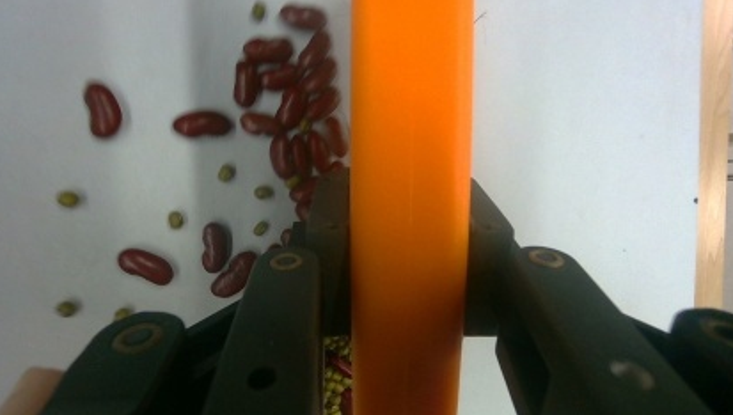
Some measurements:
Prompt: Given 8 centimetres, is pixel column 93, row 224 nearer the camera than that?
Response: no

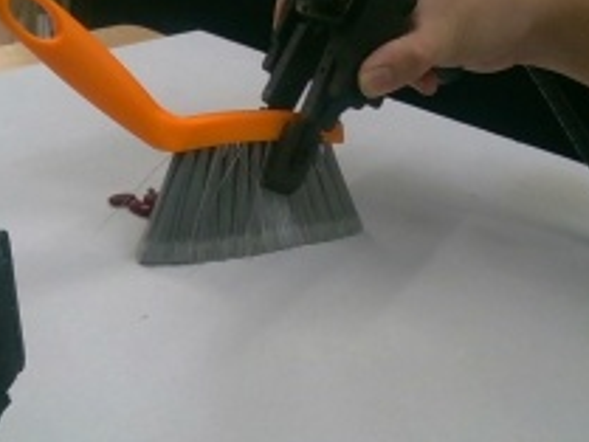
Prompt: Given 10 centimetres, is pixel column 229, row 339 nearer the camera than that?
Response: no

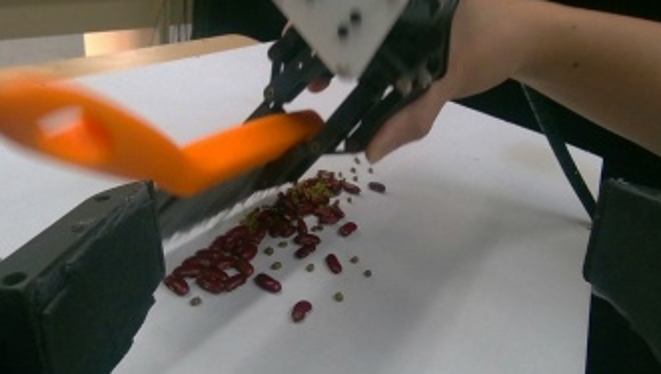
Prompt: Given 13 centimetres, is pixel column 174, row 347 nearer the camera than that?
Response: no

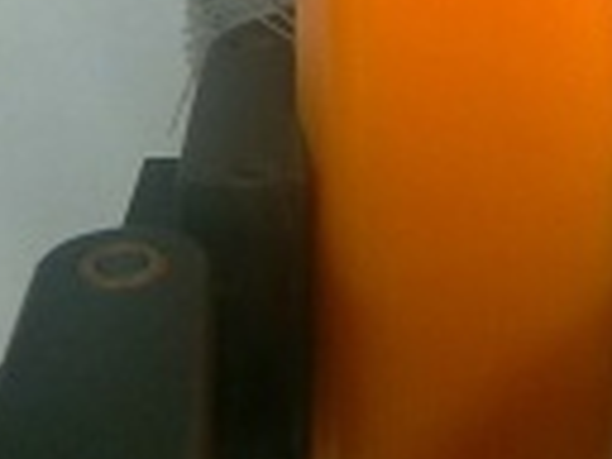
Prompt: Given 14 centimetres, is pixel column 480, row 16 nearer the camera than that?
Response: yes

